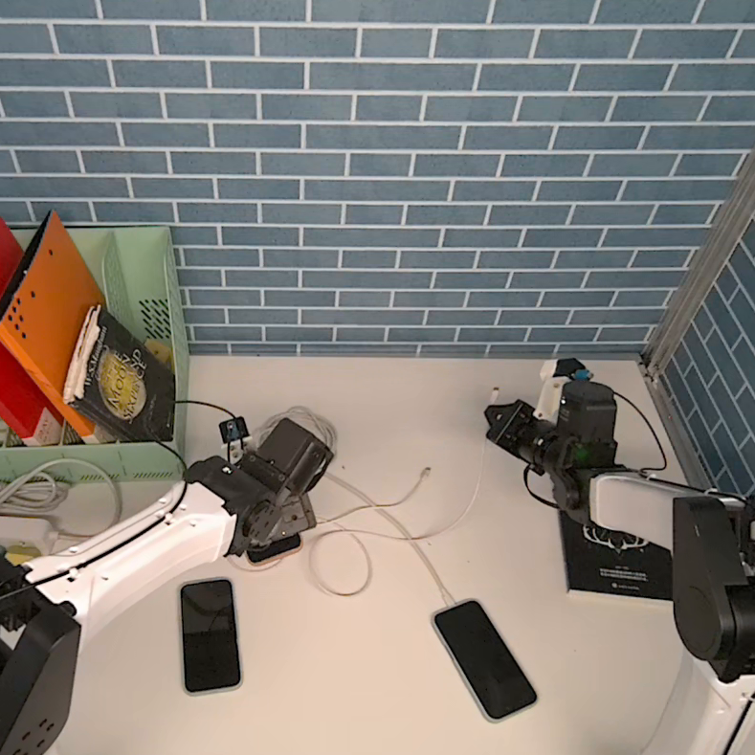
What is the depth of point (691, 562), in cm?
55.4
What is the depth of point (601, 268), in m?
1.127
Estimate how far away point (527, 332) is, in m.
1.241
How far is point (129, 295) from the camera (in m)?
1.112
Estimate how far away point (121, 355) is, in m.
1.003
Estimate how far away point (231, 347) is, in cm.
126.9
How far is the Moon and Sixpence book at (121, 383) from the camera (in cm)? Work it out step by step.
Endpoints: (121, 321), (121, 445)
True size ≈ 17.8 cm
Size in the image = 445 - 321 = 124 px
Focal length ≈ 700 px
Depth = focal length × true size / size in the image = 700 × 17.8 / 124 = 100.5 cm
